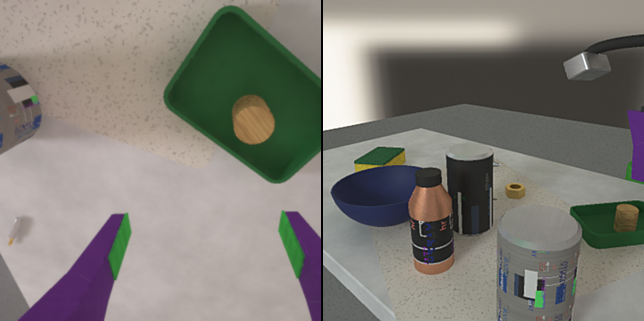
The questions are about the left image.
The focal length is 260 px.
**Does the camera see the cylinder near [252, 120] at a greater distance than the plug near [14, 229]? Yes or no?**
no

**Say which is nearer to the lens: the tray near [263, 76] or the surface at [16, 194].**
the tray near [263, 76]

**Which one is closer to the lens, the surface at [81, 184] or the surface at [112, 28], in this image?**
the surface at [112, 28]

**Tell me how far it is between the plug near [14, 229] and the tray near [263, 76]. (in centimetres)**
around 31.8cm

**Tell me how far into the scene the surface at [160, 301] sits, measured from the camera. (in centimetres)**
around 35.3cm

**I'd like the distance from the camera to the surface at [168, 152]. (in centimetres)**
around 24.5cm

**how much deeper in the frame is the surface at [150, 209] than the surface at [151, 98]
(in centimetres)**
around 5.8cm

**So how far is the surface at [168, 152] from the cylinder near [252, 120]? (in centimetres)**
around 9.2cm

